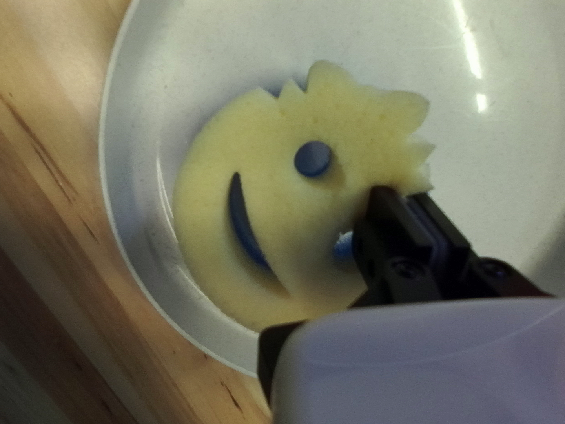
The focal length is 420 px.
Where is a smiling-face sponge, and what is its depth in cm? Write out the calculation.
Pixel: (276, 204)
Endpoints: (219, 308), (364, 85)
Size in pixels = sqrt((364 - 219)^2 + (308 - 85)^2) = 266 px
Real size ≈ 9.9 cm
Depth = focal length * real size / size in pixels = 420 * 9.9 / 266 = 15.6 cm
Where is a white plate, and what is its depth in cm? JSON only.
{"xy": [166, 150], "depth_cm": 19.3}
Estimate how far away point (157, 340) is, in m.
0.24
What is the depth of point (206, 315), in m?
0.22
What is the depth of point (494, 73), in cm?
19.1
